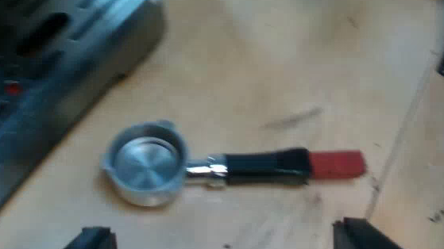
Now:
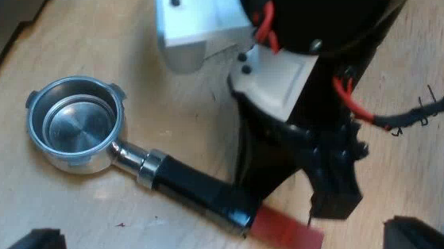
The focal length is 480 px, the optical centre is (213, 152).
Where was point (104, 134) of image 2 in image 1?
[168, 176]
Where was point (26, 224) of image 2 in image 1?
hidden
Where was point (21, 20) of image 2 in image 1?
[118, 72]
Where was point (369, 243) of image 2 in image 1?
out of view
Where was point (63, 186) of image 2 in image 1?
[125, 216]
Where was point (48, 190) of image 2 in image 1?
[111, 217]
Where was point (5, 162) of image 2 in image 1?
[80, 187]
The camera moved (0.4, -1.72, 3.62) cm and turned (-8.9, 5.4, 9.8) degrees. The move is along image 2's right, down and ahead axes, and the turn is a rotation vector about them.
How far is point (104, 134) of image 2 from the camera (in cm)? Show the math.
Match in image 1: (168, 176)
Lens distortion: small
With the camera's turn undone = (168, 176) rotated by (8.9, -5.4, -9.8) degrees = (120, 113)
Disparity in y = 113 − 134 = -21 px
Pixels from centre = 113 − 152 = -39 px
Depth = (focal length × move down − pixels from centre × move ahead) ÷ disparity = (480 × (-1.72) − (-39) × 3.62) ÷ (-21) = (-825.6 − (-141.18)) ÷ (-21) = -684.42 ÷ (-21) = 32.6 cm
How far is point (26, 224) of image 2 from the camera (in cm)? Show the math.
Match in image 1: hidden, so can't triangulate
Estimated depth ≈ 31.3 cm
